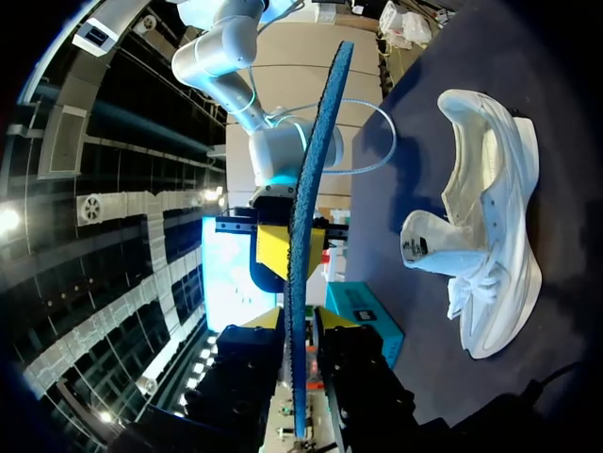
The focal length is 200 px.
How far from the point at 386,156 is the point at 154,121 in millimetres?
4822

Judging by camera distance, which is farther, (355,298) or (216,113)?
(216,113)

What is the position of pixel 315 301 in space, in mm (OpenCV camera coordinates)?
(210, 967, 2623)

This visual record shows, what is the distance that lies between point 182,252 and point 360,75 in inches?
226.38

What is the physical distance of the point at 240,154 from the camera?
2.051 meters

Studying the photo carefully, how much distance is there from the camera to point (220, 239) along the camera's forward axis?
1.551 metres

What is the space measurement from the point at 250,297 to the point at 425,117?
1.631 m

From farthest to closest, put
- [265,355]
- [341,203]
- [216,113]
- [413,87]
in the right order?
[216,113] > [341,203] > [413,87] > [265,355]

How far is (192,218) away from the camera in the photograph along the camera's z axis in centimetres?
540.1

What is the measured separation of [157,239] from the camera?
157.32 inches

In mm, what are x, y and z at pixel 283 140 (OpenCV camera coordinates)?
(-29, -159, 323)

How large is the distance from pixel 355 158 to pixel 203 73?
75.1cm

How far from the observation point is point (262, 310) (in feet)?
5.125

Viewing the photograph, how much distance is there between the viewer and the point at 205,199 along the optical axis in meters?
5.985

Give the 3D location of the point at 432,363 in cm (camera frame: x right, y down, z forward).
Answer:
(24.0, 23.9, 23.9)

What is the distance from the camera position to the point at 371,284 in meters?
0.631

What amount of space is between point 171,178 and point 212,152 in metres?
1.577

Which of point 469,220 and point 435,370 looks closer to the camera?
point 469,220

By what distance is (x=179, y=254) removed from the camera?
4.839m

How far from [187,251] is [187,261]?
12.17 inches

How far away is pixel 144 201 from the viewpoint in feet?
11.616

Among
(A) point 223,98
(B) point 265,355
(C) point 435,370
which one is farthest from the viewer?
(A) point 223,98

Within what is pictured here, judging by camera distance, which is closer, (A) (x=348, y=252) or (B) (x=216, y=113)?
(A) (x=348, y=252)
